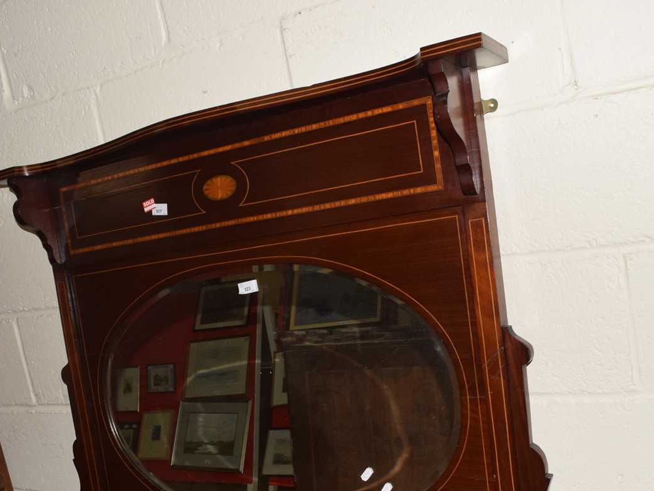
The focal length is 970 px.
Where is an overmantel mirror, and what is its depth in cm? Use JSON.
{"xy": [300, 337], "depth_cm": 173.1}
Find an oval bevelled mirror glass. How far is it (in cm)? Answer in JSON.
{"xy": [283, 397], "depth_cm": 176.4}
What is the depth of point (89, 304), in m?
1.963
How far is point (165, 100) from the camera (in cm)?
191.8
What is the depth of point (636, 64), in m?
1.508
